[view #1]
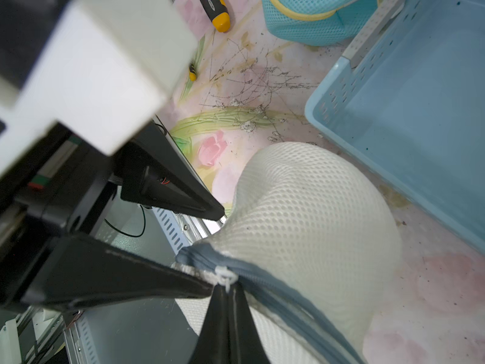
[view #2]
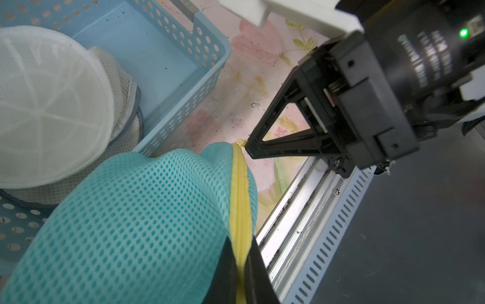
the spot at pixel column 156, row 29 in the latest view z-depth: 28.2 cm
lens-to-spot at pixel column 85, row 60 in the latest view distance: 19.2 cm
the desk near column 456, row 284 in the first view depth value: 23.1 cm
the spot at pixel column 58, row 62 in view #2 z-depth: 19.0 cm
